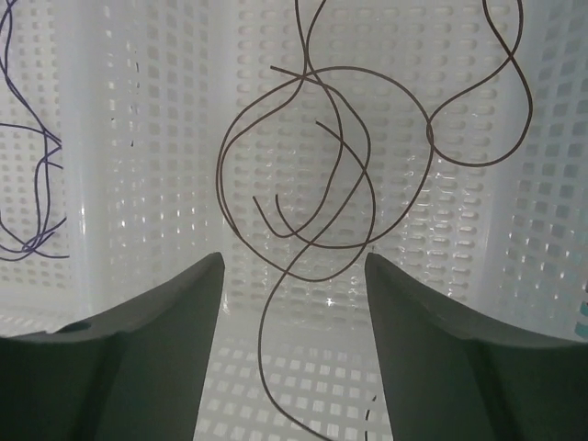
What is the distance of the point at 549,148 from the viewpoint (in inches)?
7.59

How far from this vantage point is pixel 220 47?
24.4 centimetres

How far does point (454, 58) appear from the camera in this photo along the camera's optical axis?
218mm

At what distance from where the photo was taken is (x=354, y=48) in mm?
230

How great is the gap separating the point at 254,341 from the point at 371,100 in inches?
7.57

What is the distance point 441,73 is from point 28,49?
31.8 centimetres

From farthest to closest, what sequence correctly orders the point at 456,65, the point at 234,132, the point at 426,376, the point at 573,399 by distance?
the point at 234,132 → the point at 456,65 → the point at 426,376 → the point at 573,399

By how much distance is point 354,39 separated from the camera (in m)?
0.23

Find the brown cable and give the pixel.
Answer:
(428, 129)

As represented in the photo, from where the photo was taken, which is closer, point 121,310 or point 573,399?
point 573,399

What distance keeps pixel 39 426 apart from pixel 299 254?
0.22 metres

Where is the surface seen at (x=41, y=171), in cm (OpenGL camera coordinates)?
(-21.7, 4.6, -30.4)

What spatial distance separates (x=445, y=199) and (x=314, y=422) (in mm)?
160

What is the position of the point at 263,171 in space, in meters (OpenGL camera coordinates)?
(-0.023, 0.039, -0.257)

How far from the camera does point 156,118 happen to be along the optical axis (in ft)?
0.68

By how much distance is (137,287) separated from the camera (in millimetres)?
211

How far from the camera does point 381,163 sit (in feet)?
0.78

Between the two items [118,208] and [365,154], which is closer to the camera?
[118,208]
